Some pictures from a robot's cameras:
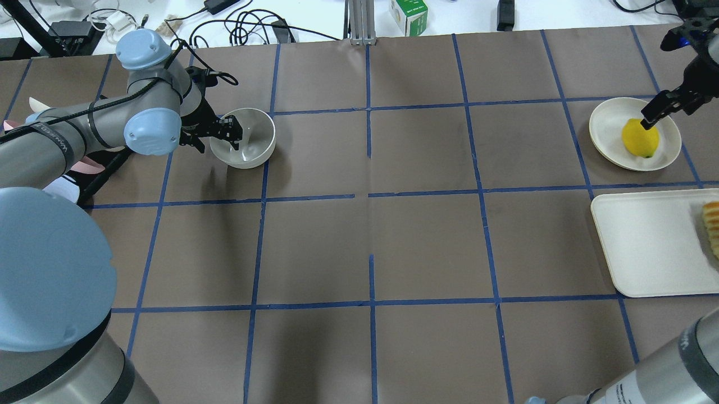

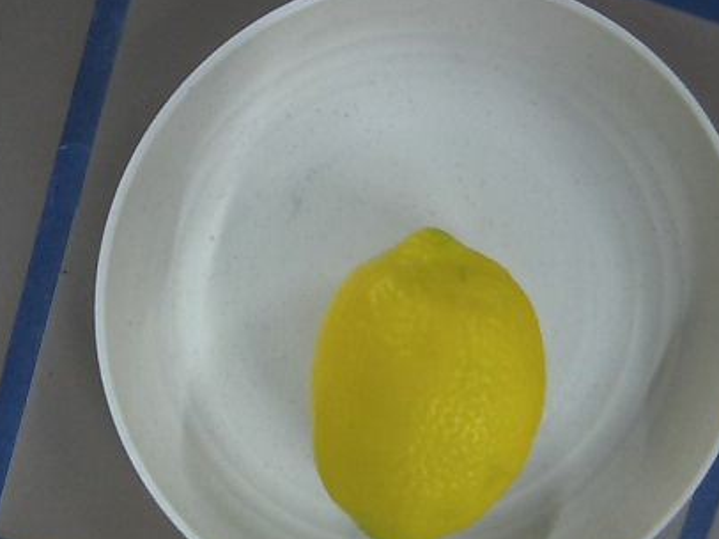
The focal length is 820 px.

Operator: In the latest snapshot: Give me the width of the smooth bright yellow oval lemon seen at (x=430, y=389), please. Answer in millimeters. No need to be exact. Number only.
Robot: 65
